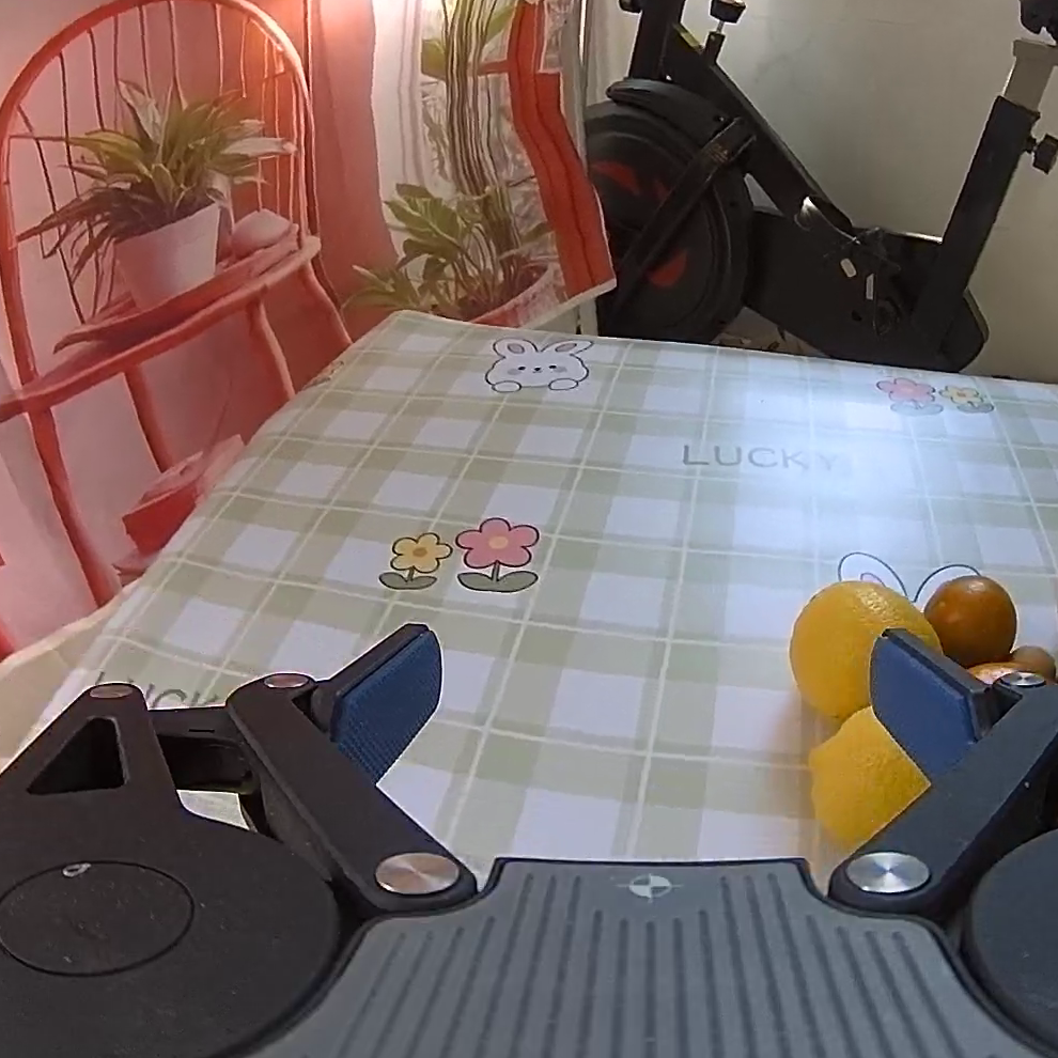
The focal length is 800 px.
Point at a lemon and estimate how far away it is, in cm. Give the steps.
Position in the image: (837, 626)
Edge pixels: (797, 684), (906, 598)
Span in the image = √((906 - 797)² + (684 - 598)²) = 139 px
Physical span ≈ 5.2 cm
Distance = focal length · physical span / span in the image = 800 · 5.2 / 139 = 29.9 cm
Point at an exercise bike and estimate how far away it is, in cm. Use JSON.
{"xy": [677, 149], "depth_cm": 120.3}
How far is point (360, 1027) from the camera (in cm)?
4.0
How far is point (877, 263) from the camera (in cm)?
92.8
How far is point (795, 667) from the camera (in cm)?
29.3
